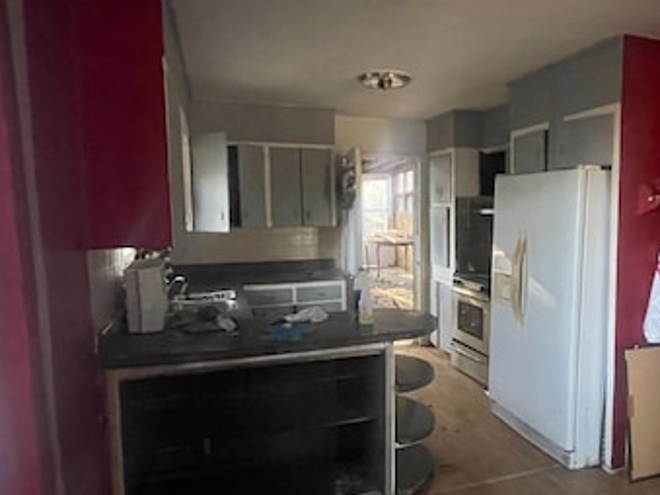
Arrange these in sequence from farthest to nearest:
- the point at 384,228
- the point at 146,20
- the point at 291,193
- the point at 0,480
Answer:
the point at 384,228
the point at 291,193
the point at 146,20
the point at 0,480

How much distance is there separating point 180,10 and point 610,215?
238 centimetres

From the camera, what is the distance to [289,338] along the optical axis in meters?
2.31

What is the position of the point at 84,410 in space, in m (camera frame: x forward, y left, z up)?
(1.92, 0.82, -0.56)

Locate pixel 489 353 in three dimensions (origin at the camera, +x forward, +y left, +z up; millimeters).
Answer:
(3654, -1205, -787)

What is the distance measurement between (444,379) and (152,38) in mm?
3362

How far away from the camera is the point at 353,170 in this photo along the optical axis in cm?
457

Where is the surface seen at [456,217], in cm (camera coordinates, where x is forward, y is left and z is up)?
(447, -116, 27)

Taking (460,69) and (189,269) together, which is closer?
(460,69)

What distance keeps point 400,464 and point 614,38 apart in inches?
101

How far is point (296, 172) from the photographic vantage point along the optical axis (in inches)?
186

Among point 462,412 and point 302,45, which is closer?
point 302,45

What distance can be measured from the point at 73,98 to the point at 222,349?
3.50 feet

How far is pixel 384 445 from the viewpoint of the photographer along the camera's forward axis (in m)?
2.45

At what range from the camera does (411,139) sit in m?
5.13

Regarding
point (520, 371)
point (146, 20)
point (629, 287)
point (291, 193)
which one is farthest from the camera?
point (291, 193)

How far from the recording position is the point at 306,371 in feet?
7.84

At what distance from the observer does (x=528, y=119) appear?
132 inches

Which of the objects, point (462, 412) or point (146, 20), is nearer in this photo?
point (146, 20)

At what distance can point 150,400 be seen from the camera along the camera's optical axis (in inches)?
88.6

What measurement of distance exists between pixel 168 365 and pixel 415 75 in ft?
7.84

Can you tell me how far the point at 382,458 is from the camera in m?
2.47

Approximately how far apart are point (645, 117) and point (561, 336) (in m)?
1.27
